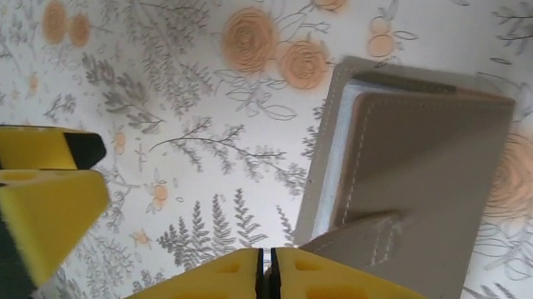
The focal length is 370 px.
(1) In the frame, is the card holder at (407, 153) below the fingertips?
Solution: no
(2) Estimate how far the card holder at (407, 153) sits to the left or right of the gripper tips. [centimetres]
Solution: right 4.6 cm
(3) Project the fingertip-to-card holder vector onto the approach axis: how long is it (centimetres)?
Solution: 3.5 cm
